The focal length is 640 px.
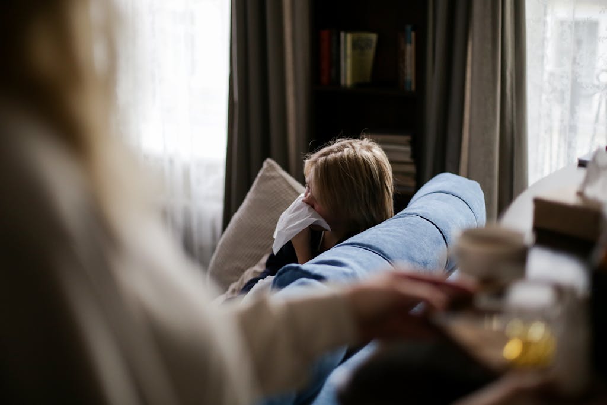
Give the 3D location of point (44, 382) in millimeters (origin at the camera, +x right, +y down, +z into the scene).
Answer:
(-229, 159, 565)

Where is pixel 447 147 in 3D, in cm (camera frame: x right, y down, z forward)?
(61, -23, 270)

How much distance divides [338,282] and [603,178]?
502 mm

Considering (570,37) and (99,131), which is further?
(570,37)

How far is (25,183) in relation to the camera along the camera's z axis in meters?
0.57

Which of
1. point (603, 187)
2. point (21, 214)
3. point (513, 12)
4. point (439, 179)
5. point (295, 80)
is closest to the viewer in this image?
point (21, 214)

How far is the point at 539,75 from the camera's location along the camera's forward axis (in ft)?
8.38

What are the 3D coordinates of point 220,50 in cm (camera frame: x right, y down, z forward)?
(-43, -79, 331)

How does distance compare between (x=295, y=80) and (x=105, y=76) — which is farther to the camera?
(x=295, y=80)

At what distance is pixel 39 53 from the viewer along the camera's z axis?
586mm

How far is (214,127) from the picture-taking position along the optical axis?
341 cm

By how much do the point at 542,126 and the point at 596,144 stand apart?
0.22 meters

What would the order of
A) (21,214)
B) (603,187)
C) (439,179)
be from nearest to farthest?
(21,214) < (603,187) < (439,179)

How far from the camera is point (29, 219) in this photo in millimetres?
564

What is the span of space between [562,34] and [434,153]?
67cm

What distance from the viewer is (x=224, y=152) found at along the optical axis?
343 centimetres

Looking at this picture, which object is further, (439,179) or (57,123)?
(439,179)

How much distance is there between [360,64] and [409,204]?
3.82ft

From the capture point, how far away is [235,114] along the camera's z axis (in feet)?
10.5

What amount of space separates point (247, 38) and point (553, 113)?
1.46 metres

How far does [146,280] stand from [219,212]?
2.89 m

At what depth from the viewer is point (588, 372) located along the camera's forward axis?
677 millimetres

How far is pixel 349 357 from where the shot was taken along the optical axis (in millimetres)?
1267
